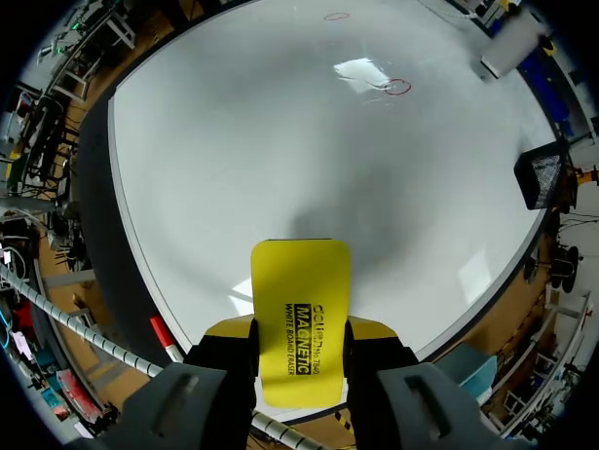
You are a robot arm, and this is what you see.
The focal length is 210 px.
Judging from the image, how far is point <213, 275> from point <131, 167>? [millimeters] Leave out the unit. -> 175
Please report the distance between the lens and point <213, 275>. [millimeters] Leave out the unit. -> 171
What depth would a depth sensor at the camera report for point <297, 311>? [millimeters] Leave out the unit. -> 90
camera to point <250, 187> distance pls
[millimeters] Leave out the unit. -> 174
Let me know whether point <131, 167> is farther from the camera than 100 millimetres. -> Yes.
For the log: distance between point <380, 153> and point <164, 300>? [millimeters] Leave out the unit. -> 262
